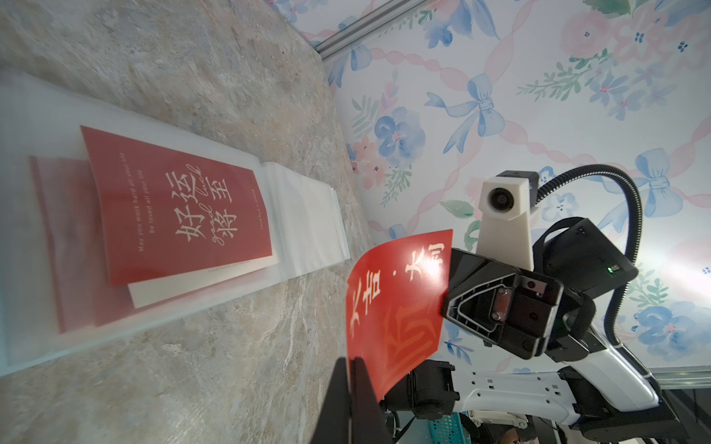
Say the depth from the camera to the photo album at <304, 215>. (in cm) 37.8 centimeters
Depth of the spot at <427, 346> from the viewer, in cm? 17.8 centimeters
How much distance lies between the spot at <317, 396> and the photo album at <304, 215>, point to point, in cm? 23.7 centimeters
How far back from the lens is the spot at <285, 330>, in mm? 307 millimeters
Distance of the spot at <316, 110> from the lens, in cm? 56.0 centimeters
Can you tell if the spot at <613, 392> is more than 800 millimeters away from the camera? nope
